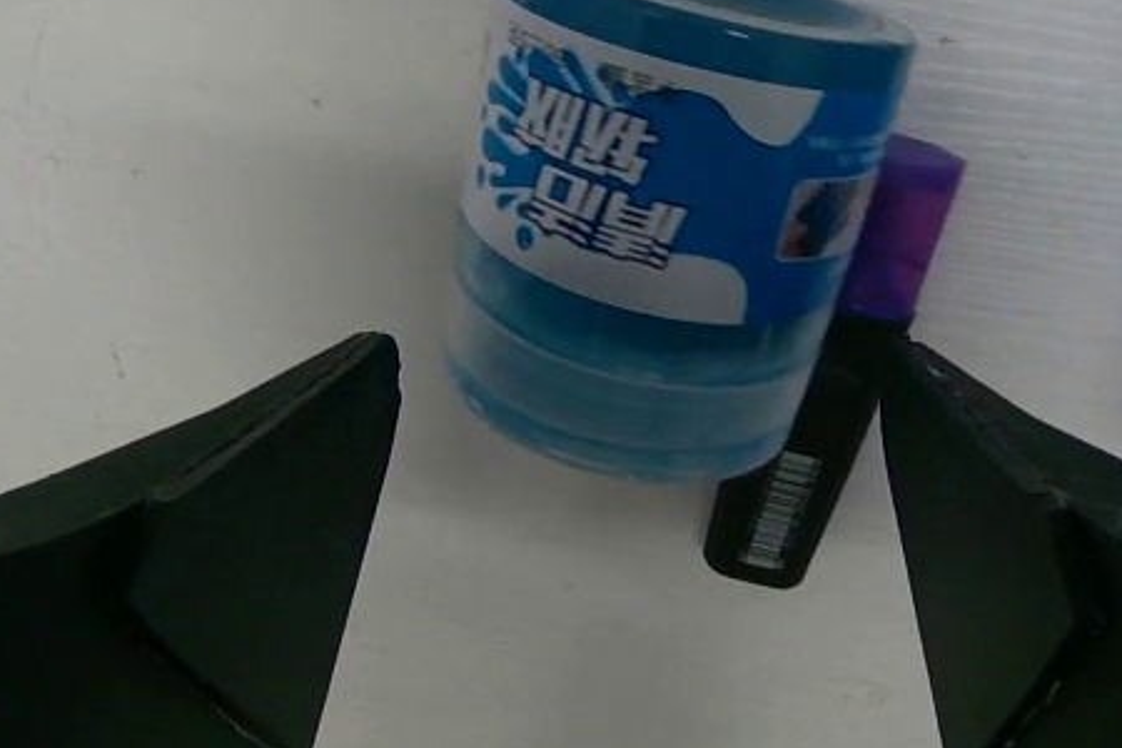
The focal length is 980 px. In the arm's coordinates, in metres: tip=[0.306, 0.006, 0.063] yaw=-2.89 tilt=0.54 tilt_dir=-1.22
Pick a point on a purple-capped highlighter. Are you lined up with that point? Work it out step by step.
Purple-capped highlighter: pixel (774, 512)
Where the gripper would land: (634, 359)
Gap right in the image ≈ 0.025 m
Gap up in the image ≈ -0.059 m
Image right, in the arm's axes = (cos(yaw), sin(yaw)) = (cos(-2.89), sin(-2.89)) = (-0.969, -0.249)
Image up, in the arm's axes = (-sin(yaw), cos(yaw)) = (0.249, -0.969)
Move = gap right × image right + gap up × image up = 0.025 × (-0.969, -0.249) + (-0.059) × (0.249, -0.969) = (-0.039, 0.051) m
Goal = tip + move = (0.306, 0.006) + (-0.039, 0.051) = (0.267, 0.057) m
Length of the move = √((-0.039)² + 0.051²) = 0.064 m
Lined up (within 0.02 m)? 0.064 ≥ 0.02, so no
